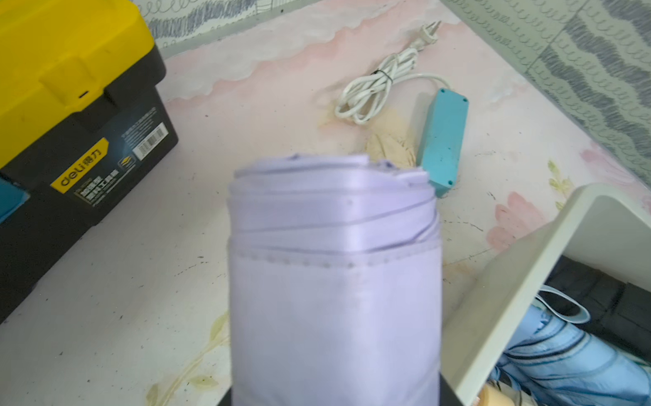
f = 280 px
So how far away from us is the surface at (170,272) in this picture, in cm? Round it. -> 30 cm
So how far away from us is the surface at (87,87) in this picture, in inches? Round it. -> 8 in
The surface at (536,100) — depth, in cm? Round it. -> 49 cm
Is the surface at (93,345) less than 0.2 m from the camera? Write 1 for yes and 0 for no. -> 0
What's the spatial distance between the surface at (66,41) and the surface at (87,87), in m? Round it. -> 0.03 m
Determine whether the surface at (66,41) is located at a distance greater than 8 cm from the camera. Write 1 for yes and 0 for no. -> 1
